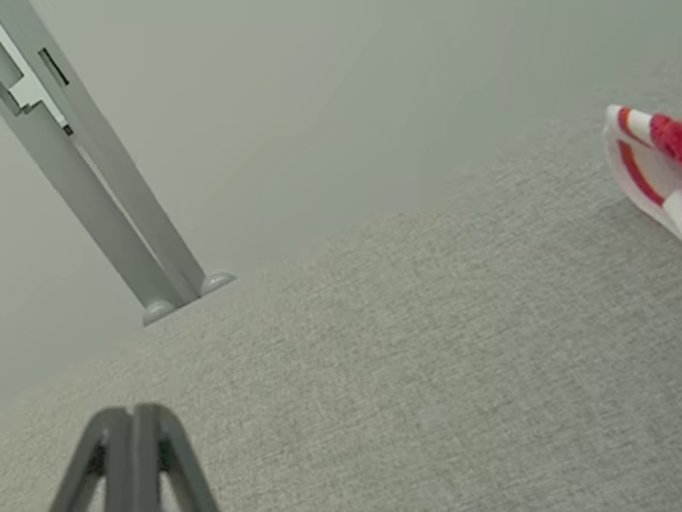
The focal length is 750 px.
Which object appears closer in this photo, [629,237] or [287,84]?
[629,237]

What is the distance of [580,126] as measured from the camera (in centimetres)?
40.7

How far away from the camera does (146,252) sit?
2.410 feet

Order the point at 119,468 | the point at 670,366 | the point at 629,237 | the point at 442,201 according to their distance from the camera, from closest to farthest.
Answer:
the point at 119,468, the point at 670,366, the point at 629,237, the point at 442,201

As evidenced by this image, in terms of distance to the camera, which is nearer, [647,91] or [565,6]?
[647,91]

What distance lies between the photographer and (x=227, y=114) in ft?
2.249

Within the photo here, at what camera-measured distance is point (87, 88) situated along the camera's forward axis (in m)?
0.651

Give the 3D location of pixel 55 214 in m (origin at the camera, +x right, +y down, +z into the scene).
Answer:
(-0.271, -0.045, 0.700)

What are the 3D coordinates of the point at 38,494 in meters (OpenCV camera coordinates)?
(-0.139, 0.113, 0.326)

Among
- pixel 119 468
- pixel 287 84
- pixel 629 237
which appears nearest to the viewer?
pixel 119 468

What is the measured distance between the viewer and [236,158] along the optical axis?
0.705 metres

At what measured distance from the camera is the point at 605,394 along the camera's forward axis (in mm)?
252

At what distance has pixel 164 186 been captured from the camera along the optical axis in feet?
2.310

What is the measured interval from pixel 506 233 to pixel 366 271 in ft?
0.205

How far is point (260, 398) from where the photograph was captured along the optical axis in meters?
0.317

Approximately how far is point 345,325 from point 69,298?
48.8 centimetres

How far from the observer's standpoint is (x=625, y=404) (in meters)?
0.246

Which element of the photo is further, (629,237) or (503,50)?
(503,50)

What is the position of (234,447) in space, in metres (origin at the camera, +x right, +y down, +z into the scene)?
(-0.040, 0.076, 0.296)

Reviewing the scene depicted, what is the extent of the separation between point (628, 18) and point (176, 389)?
0.528m

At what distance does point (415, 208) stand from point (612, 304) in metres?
0.146

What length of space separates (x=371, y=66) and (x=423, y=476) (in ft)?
1.632

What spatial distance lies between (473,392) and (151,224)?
1.662 ft
